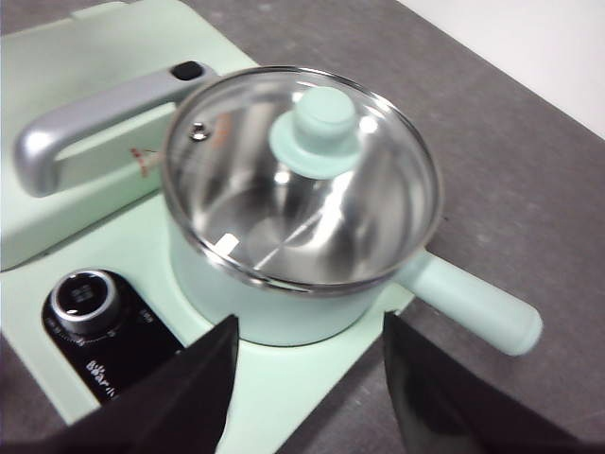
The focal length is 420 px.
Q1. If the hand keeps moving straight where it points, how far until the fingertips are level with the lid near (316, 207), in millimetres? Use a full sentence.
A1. Projected onto the approach axis, the distance from the fingertips to the lid near (316, 207) comes to 169 mm.

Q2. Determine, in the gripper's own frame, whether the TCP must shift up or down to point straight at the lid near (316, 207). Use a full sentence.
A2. For pointing at the lid near (316, 207), the required vertical shift in the tool frame is down.

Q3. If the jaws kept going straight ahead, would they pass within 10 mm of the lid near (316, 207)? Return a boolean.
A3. false

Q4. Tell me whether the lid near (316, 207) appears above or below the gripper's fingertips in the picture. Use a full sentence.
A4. In the picture, the lid near (316, 207) is above the gripper's fingertips.

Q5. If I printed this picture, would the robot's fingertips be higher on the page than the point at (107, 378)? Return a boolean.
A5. True.

